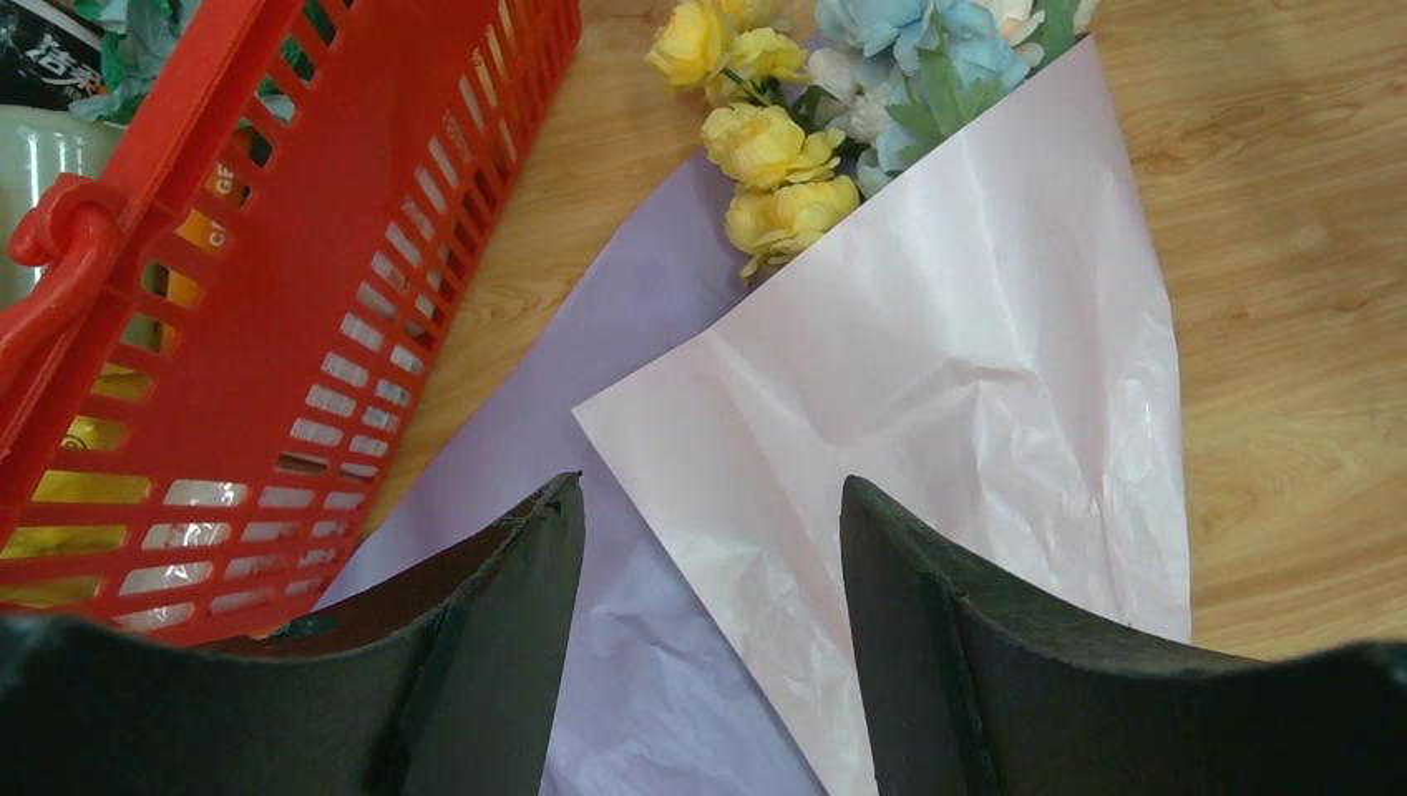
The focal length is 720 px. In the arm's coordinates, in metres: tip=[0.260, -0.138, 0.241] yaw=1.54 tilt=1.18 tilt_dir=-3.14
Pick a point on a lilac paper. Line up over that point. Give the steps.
Lilac paper: at (666, 720)
Where the gripper would land: (737, 563)
Error right in the image ≈ -0.033 m
Error up in the image ≈ -0.074 m
Image right, in the arm's axes = (cos(yaw), sin(yaw)) = (cos(1.54), sin(1.54)) = (0.031, 1.000)
Image up, in the arm's axes = (-sin(yaw), cos(yaw)) = (-1.000, 0.031)
Move = error right · image right + error up · image up = -0.033 · (0.031, 1.000) + (-0.074) · (-1.000, 0.031) = (0.073, -0.035) m
Target = tip + move = (0.260, -0.138) + (0.073, -0.035) = (0.333, -0.173) m
Length of the move = √(0.073² + (-0.035)²) = 0.081 m
Lined up to begin with (within 0.02 m)? 0.081 ≥ 0.02, so no
